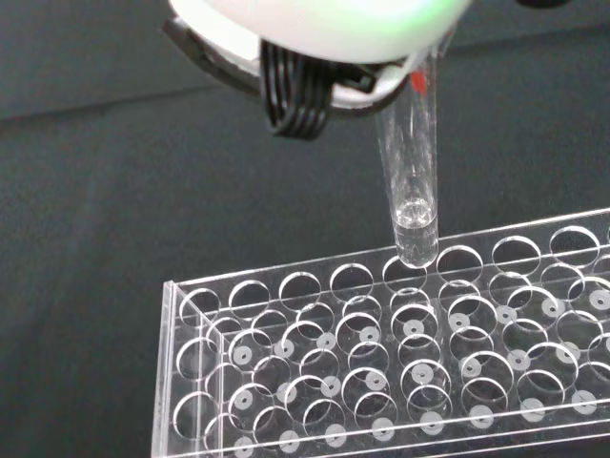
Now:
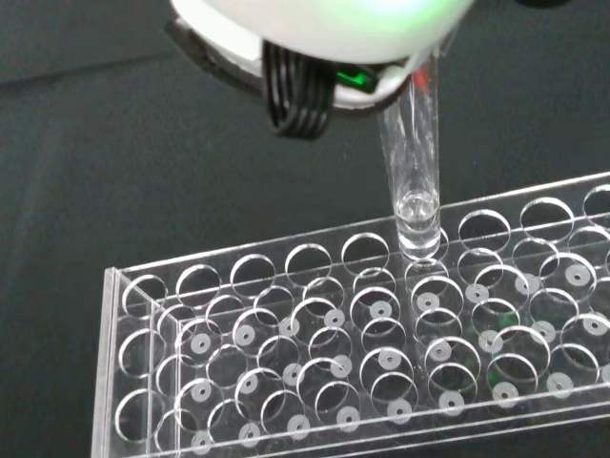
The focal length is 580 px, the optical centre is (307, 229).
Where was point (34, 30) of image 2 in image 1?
[85, 62]
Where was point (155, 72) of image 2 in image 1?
[200, 103]
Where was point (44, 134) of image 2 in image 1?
[95, 158]
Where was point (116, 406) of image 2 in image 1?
[174, 407]
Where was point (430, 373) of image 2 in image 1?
[462, 387]
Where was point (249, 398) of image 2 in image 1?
[289, 406]
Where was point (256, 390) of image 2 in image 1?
[296, 400]
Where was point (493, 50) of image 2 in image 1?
[517, 88]
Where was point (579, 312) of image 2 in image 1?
[603, 331]
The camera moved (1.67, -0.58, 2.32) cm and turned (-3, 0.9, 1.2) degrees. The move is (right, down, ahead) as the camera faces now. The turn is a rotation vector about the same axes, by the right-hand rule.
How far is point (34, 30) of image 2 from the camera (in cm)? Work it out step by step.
Match in image 1: (85, 62)
Lens distortion: small
Corrected for the turn = (85, 62) rotated by (3, -0.9, -1.2) degrees = (67, 32)
Disparity in x = 67 - 34 = 33 px
Pixels from centre = 67 - 307 = -240 px
Depth = (focal length * move right - pixels from centre * move ahead) / disparity = (580 * 1.67 - (-240) * 2.32) / 33 = (968.6 - (-556.8)) / 33 = 1525.4 / 33 = 46.2 cm
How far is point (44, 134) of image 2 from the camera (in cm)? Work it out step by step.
Match in image 1: (95, 158)
Lens distortion: small
Corrected for the turn = (95, 158) rotated by (3, -0.9, -1.2) degrees = (81, 131)
Disparity in x = 81 - 44 = 37 px
Pixels from centre = 81 - 307 = -226 px
Depth = (focal length * move right - pixels from centre * move ahead) / disparity = (580 * 1.67 - (-226) * 2.32) / 37 = (968.6 - (-524.32)) / 37 = 1492.92 / 37 = 40.3 cm
